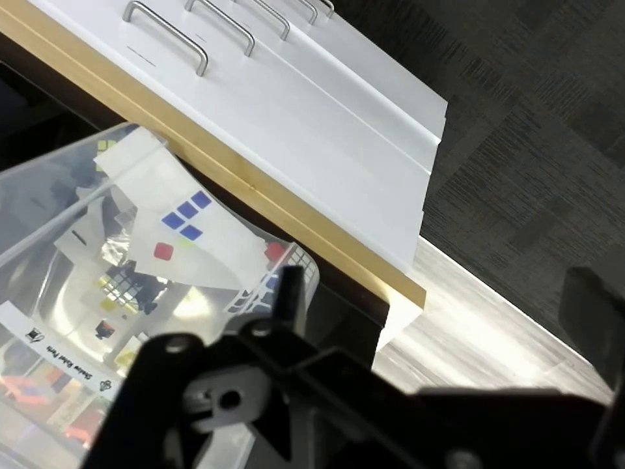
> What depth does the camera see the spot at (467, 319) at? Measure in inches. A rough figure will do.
~62 in
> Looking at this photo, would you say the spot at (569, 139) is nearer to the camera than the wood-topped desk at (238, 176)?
no
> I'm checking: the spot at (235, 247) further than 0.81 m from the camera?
no
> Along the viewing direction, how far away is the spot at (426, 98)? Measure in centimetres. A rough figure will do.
~106 cm
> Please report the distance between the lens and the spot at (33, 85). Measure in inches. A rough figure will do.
~18 in
